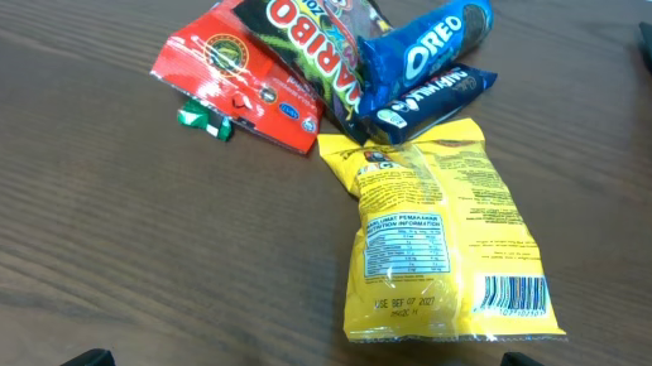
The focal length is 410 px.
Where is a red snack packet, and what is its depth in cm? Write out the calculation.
Position in the image: (214, 63)
Edge pixels: (182, 29), (322, 109)
Size in the image = √((322 - 182)² + (109 - 29)²) = 161 px
Physical size ≈ 10.4 cm
Distance = focal length × physical size / size in the image = 410 × 10.4 / 161 = 26.5 cm
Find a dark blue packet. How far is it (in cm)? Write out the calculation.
Position in the image: (427, 106)
Edge pixels: (422, 85), (442, 120)
Size in the image = √((442 - 422)² + (120 - 85)²) = 40 px
Physical size ≈ 2.9 cm
Distance = focal length × physical size / size in the image = 410 × 2.9 / 40 = 29.7 cm
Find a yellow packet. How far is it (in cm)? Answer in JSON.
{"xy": [446, 283], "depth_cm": 19.2}
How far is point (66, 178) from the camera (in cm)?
25.1
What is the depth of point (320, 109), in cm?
28.5
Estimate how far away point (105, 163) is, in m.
0.262
